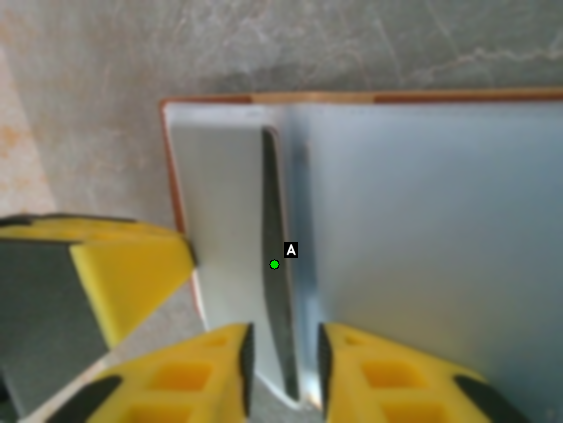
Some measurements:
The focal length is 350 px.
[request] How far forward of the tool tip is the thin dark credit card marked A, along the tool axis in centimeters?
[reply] 0.8cm forward.
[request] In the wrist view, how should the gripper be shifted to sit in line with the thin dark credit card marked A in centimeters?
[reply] 0.3cm left and 1.9cm up to line up with the thin dark credit card marked A.
